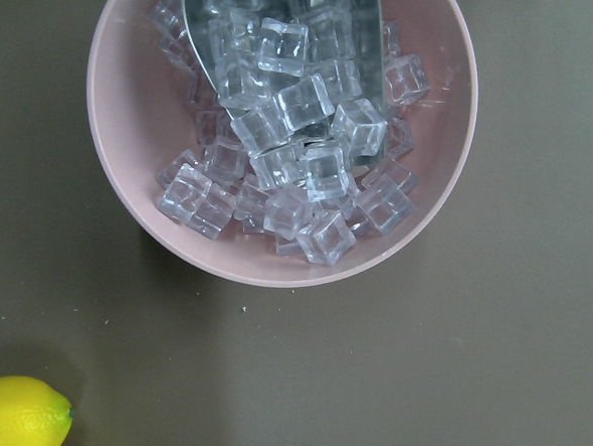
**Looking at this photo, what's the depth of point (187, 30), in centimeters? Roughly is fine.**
24 centimeters.

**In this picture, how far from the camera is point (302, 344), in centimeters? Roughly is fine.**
34 centimeters.

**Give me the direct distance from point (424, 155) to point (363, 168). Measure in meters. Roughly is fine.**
0.04 meters.

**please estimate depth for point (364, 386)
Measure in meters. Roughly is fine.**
0.34 meters.

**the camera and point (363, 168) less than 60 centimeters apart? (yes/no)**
Yes.

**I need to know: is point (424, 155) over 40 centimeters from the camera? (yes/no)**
No.

